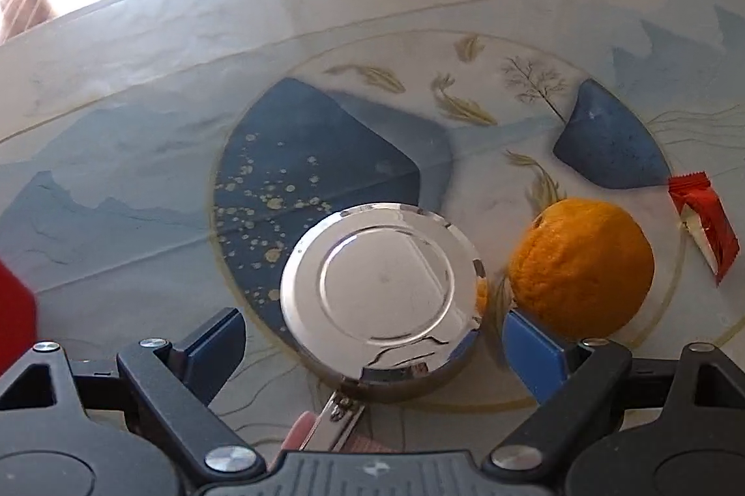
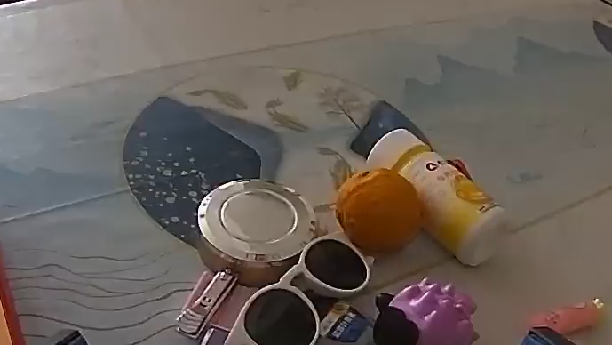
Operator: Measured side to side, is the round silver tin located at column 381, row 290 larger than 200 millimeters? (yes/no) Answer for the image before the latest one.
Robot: No.
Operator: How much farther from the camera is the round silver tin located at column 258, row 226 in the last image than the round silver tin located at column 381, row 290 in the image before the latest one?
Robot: 241 millimeters.
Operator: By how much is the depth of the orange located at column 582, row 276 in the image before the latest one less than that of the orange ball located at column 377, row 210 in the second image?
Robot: 265 millimeters.
